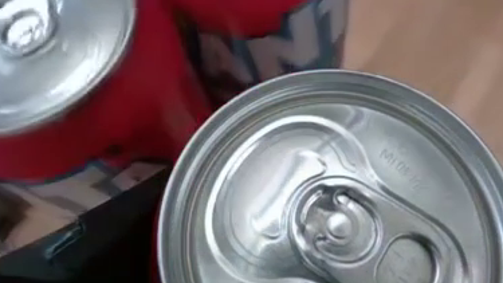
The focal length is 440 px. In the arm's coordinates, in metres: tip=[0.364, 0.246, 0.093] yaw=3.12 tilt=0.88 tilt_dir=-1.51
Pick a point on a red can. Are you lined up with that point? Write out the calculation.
Red can: at (346, 217)
Going straight down, the gripper lands at: (302, 191)
Error right in the picture ≈ 0.006 m
Error up in the picture ≈ -0.020 m
Picture right, in the arm's axes = (cos(yaw), sin(yaw)) = (cos(3.12), sin(3.12)) = (-1.000, 0.022)
Picture up, in the arm's axes = (-sin(yaw), cos(yaw)) = (-0.022, -1.000)
Move = error right × picture right + error up × picture up = 0.006 × (-1.000, 0.022) + (-0.020) × (-0.022, -1.000) = (-0.006, 0.020) m
Goal = tip + move = (0.364, 0.246) + (-0.006, 0.020) = (0.358, 0.266) m
Length of the move = √((-0.006)² + 0.020²) = 0.021 m
Lined up (within 0.02 m)? 0.021 ≥ 0.02, so no
